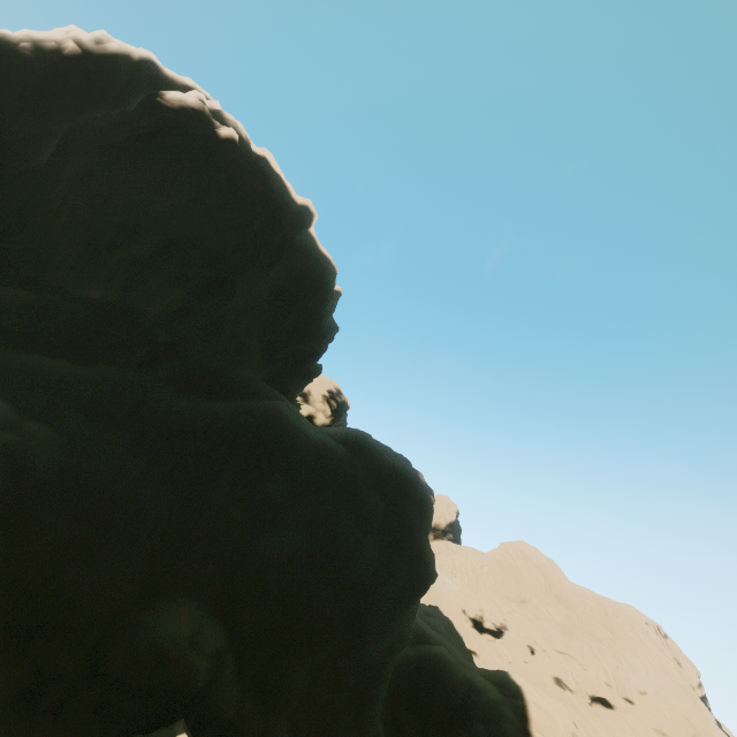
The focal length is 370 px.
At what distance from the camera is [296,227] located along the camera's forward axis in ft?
115

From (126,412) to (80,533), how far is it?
7322 mm

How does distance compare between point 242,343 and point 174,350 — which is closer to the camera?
point 174,350

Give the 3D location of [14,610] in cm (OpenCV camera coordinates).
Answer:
(-1234, 845, 1284)

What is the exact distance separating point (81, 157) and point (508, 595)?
3331 inches

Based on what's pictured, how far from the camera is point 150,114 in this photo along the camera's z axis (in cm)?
2248

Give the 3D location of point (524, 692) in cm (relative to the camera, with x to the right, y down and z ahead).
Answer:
(1254, 2606, 2962)

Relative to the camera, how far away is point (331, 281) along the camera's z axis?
40.9 m

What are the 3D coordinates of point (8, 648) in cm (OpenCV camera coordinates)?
(-1247, 971, 1277)

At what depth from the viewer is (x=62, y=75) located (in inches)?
856

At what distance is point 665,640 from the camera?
6166cm

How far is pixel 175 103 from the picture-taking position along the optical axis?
910 inches

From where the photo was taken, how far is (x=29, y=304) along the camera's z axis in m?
21.3

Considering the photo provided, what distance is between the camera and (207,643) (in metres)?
16.5

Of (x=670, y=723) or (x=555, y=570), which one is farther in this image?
(x=555, y=570)

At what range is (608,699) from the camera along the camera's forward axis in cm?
5022

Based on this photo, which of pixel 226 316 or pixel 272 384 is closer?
pixel 226 316

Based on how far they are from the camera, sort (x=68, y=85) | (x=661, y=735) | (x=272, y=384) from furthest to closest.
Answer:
(x=661, y=735) → (x=272, y=384) → (x=68, y=85)

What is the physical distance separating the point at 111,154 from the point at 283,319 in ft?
59.1

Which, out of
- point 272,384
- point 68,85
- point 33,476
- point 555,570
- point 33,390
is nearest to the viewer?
point 33,476

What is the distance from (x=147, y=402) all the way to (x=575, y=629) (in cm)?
7220

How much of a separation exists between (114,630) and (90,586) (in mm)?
2238

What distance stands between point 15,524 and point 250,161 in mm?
26459
